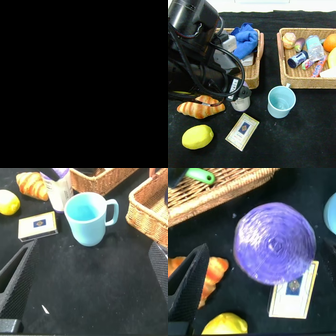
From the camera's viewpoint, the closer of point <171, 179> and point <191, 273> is point <191, 273>.
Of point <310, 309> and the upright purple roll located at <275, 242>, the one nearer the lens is the upright purple roll located at <275, 242>.
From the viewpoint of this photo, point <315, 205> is 224 mm away.
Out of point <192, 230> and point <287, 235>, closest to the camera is point <287, 235>.
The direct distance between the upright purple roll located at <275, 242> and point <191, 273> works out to 60 mm.
